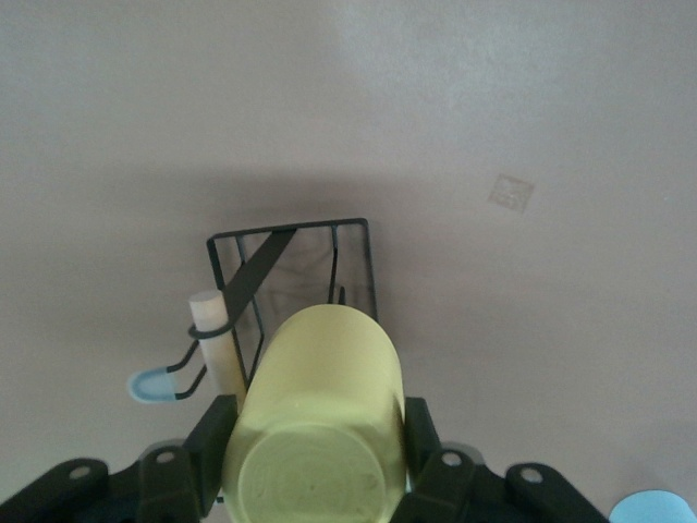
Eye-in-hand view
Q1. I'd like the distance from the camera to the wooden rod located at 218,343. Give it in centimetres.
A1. Around 17.8 centimetres.

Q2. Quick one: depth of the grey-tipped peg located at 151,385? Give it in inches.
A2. 8.5 inches.

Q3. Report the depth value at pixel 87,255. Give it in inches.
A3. Roughly 14.3 inches from the viewpoint.

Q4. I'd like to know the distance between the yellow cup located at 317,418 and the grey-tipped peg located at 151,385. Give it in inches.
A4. About 5.2 inches, straight-line.

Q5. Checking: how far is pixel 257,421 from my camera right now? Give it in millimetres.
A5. Looks like 128 millimetres.

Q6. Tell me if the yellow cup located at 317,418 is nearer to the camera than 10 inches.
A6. Yes.

